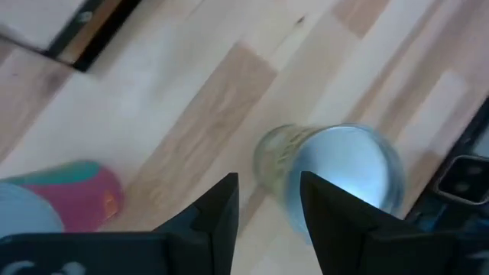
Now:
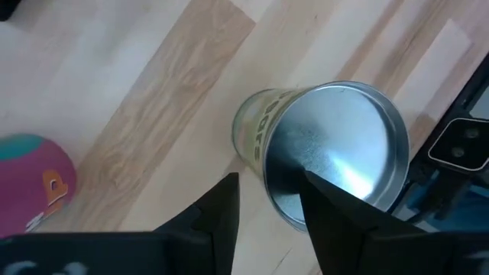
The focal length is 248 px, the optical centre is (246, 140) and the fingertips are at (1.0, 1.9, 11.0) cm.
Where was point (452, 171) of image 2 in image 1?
[459, 205]
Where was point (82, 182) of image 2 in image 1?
[127, 204]
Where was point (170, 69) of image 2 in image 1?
[205, 110]
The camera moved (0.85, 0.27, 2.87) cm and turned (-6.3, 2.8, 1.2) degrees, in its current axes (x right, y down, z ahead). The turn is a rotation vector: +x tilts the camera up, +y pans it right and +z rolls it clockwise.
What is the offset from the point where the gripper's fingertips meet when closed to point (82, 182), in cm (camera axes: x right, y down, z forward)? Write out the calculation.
Match in image 1: (127, 204)
Lens distortion: small
Corrected for the turn = (127, 204) rotated by (6.3, -2.8, -1.2) degrees = (116, 179)
Disparity in x = 116 - 82 = 34 px
Pixels from centre = 116 - 246 = -130 px
Depth = (focal length * move right - pixels from centre * move ahead) / disparity = (248 * 0.85 - (-130) * 2.87) / 34 = (210.8 - (-373.1)) / 34 = 583.9 / 34 = 17.2 cm
Right of the camera ~ -11.6 cm
Down from the camera ~ 3.0 cm
From the fingertips = (right, down, depth) - fingertips = (-11.6, 3.0, 17.2) - (1.0, 1.9, 11.0) = (-12.6, 1.1, 6.2) cm
Between the fingers? no
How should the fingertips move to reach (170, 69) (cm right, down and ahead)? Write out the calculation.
Match in image 1: (205, 110)
Lens distortion: small
Corrected for the turn = (205, 110) rotated by (6.3, -2.8, -1.2) degrees = (191, 82)
Disparity in x = 191 - 170 = 21 px
Pixels from centre = 191 - 246 = -55 px
Depth = (focal length * move right - pixels from centre * move ahead) / disparity = (248 * 0.85 - (-55) * 2.87) / 21 = (210.8 - (-157.85)) / 21 = 368.65 / 21 = 17.6 cm
Right of the camera = (x - centre x) * depth / focal length = (170 - 246) * 17.6 / 248 = -5.4 cm
Down from the camera = (y - centre y) * depth / focal length = (69 - 140) * 17.6 / 248 = -5.0 cm
From the fingertips = (right, down, depth) - fingertips = (-5.4, -5.0, 17.6) - (1.0, 1.9, 11.0) = (-6.4, -6.9, 6.6) cm
Between the fingers? no
